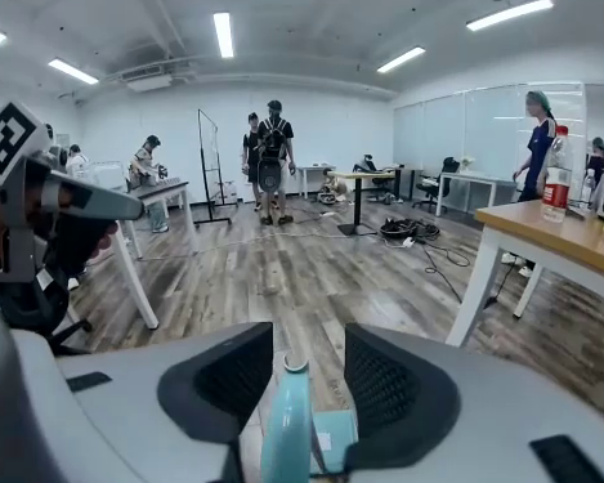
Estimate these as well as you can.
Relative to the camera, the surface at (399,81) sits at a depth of 13 feet.
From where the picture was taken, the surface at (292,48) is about 11 feet away.
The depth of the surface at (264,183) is 8 feet.
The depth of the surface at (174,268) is 6 feet.
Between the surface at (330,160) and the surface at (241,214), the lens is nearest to the surface at (241,214).
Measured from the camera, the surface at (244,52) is 9 feet away.
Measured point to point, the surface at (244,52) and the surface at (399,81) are 13 feet apart.
